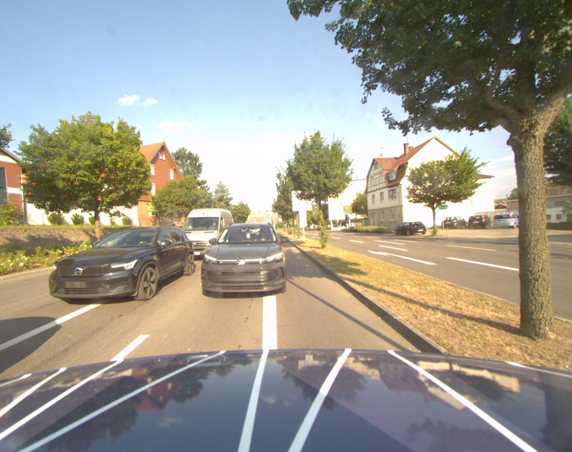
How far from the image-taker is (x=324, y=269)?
27.3 feet

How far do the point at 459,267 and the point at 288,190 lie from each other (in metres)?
16.3

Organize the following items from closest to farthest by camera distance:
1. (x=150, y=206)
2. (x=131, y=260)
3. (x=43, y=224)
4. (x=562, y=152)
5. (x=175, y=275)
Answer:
(x=131, y=260), (x=175, y=275), (x=562, y=152), (x=43, y=224), (x=150, y=206)

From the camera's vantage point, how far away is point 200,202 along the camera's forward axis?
25.3 metres

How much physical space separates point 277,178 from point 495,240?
1725 centimetres

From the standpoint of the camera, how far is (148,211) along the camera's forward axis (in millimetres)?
30675

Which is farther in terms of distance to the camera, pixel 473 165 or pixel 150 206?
pixel 150 206

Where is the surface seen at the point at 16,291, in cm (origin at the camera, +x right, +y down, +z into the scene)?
(-778, 187, 635)

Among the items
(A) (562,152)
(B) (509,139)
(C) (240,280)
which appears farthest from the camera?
(A) (562,152)

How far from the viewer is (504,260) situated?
409 inches

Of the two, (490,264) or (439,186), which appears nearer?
(490,264)

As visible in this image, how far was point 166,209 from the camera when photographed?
2342 cm

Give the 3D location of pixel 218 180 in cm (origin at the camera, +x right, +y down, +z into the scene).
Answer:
(-1482, -980, 5170)

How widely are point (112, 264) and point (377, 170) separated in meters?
41.6

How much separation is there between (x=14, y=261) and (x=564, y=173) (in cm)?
2565

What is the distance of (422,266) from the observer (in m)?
9.16

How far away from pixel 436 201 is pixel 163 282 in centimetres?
2423

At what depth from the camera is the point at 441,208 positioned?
22.5m

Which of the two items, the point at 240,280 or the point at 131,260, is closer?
the point at 240,280

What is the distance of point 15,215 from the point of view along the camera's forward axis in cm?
1807

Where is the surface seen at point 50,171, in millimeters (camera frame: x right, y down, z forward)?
(-12217, -2835, 11592)

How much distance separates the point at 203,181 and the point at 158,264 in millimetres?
40217

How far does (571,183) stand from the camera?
44.0ft
